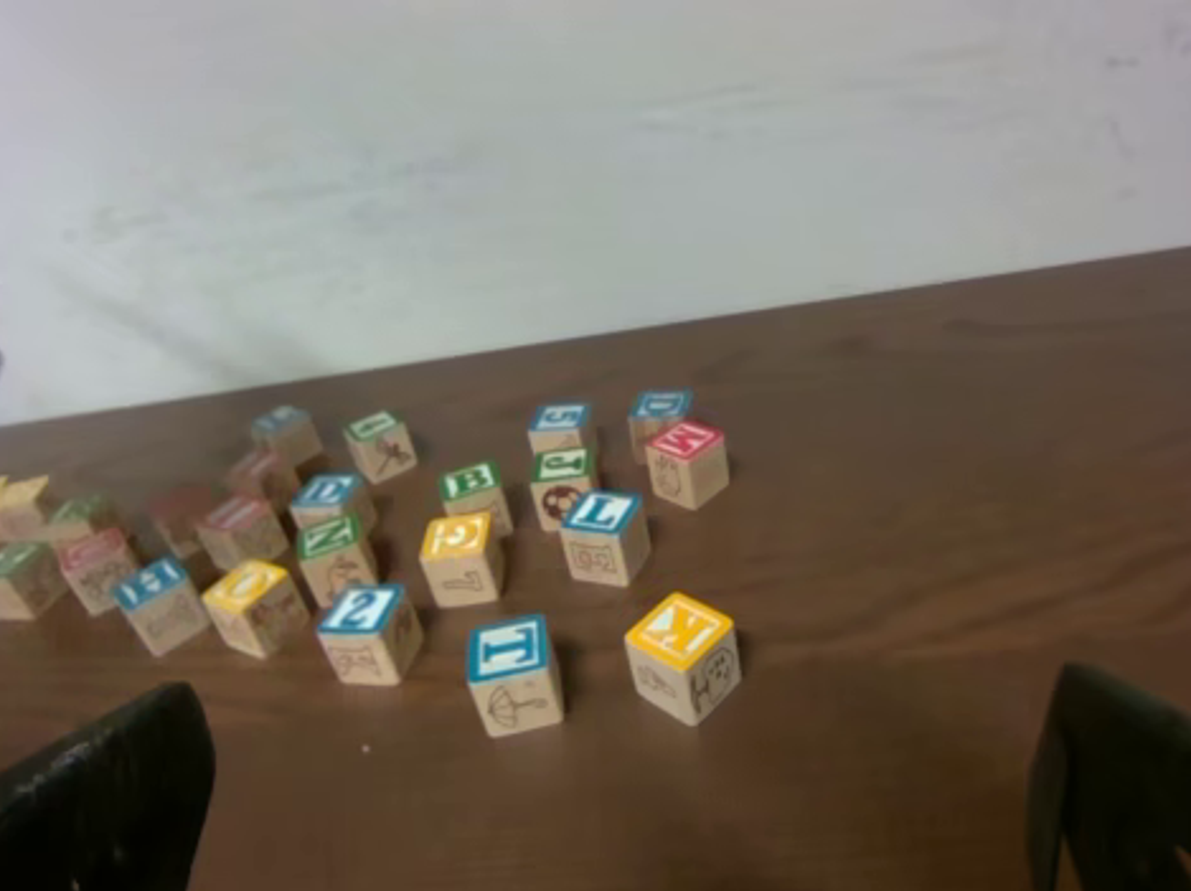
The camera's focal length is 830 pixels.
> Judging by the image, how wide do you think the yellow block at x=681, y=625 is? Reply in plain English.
Edge to edge, the yellow block at x=681, y=625 spans 2.7 cm.
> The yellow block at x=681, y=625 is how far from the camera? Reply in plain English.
The distance from the camera to the yellow block at x=681, y=625 is 30.1 cm.
